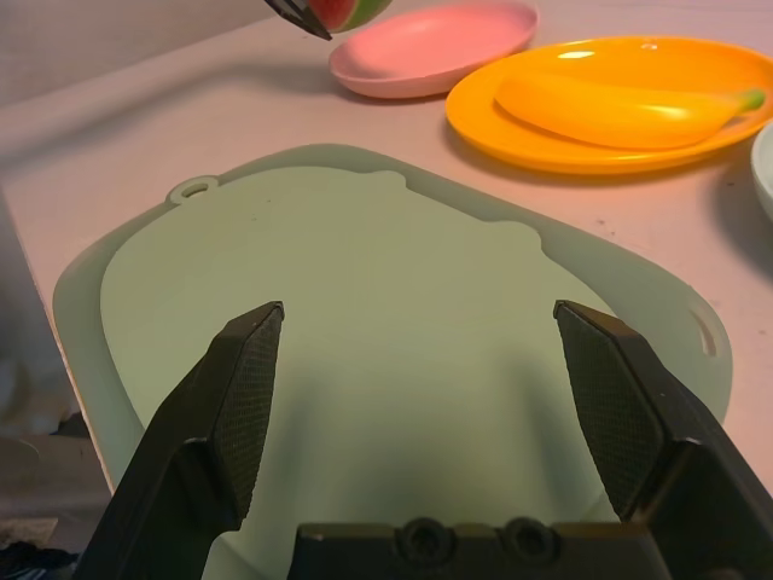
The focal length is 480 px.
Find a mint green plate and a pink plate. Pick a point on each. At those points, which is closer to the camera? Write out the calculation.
Mint green plate: pixel (423, 399), depth ≈ 17.9 cm
Pink plate: pixel (417, 53), depth ≈ 45.1 cm
Comparison: 17.9 < 45.1
Closer: mint green plate
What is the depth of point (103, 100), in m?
0.527
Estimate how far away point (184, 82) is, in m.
0.526
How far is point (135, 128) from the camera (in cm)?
44.2
